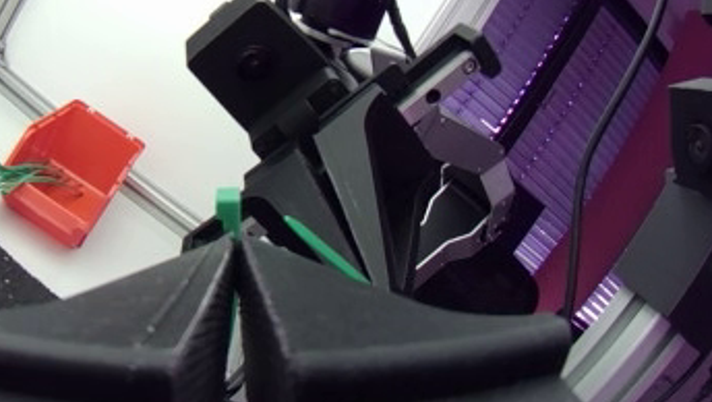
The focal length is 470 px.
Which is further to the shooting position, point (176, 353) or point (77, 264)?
point (77, 264)

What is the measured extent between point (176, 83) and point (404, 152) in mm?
706

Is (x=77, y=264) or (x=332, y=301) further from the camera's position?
(x=77, y=264)

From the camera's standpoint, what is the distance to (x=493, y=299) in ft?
4.729

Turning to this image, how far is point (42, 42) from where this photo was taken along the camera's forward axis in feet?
2.359

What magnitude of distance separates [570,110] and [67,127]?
262.3cm

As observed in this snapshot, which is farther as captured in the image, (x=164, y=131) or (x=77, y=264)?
(x=164, y=131)

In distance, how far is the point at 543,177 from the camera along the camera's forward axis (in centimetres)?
264.2

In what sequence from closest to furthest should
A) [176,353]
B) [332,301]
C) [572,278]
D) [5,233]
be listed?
[176,353]
[332,301]
[572,278]
[5,233]

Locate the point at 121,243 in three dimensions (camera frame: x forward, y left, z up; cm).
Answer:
(65.9, 35.6, -7.5)

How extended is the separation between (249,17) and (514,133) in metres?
2.540

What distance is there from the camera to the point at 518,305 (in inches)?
57.06

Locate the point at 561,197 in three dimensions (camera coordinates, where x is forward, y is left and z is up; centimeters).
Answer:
(268.0, -126.5, -2.5)

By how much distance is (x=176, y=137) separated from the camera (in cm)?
80.2

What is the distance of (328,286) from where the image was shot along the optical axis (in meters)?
0.073

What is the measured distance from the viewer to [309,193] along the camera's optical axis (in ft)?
0.525

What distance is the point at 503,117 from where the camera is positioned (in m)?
2.578

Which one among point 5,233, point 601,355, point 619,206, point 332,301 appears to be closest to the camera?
point 332,301

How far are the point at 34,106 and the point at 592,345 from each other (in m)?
0.923

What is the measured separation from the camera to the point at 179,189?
2.726 feet

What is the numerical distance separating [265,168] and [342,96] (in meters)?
0.043

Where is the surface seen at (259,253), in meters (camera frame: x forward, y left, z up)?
(0.092, 0.019, -0.011)

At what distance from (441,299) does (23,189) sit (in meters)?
1.250
